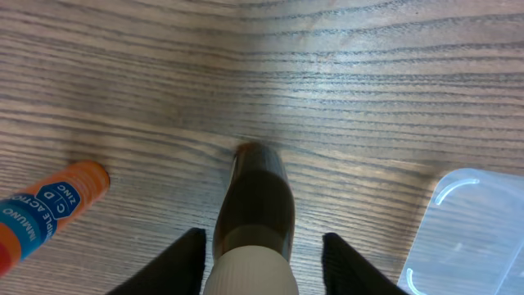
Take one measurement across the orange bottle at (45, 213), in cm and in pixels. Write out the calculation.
True size ≈ 2.6 cm
Edges: (25, 188), (58, 229)
Apparent size = √((58 − 25)² + (229 − 188)²) = 53 px
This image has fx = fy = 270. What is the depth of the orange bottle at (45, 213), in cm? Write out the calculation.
Distance = focal length × true size / apparent size = 270 × 2.6 / 53 = 13.2 cm
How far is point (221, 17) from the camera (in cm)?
15.1
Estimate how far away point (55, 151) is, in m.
0.171
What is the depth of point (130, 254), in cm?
19.3
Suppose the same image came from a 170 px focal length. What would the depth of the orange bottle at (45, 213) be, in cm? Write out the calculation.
Distance = focal length × true size / apparent size = 170 × 2.6 / 53 = 8.3 cm
